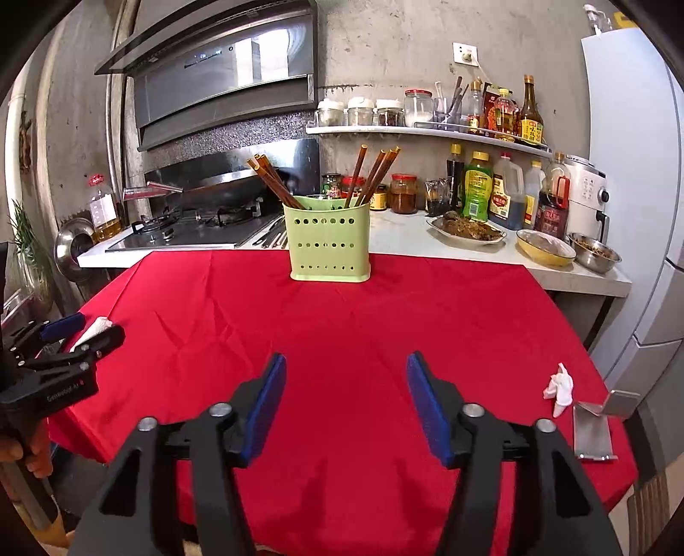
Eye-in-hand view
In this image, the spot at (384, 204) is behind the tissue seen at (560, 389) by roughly 26.1 inches.
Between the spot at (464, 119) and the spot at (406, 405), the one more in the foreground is the spot at (406, 405).
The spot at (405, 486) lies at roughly 6.8 inches from the camera.
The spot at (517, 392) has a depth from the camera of 9.4 inches.
